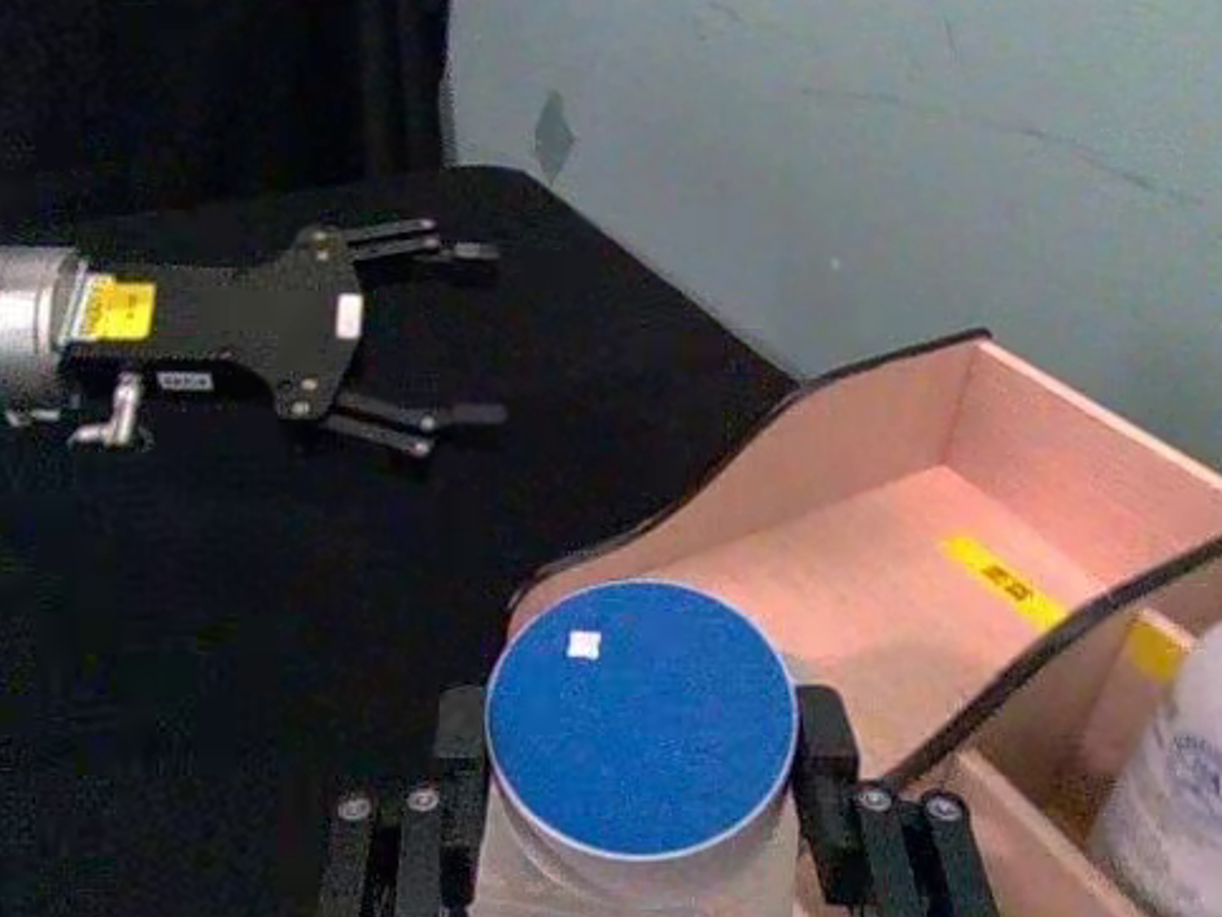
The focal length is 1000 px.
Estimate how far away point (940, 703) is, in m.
0.282
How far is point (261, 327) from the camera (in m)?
0.347
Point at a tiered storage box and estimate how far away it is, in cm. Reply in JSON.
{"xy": [905, 539], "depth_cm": 34.2}
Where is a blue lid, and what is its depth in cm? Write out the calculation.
Position in the image: (632, 723)
Opposite edges: (488, 719), (796, 719)
Apparent size = 796 - 488 = 308 px
True size ≈ 4.6 cm
Depth = focal length × true size / apparent size = 1000 × 4.6 / 308 = 14.9 cm
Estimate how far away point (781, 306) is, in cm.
59.7
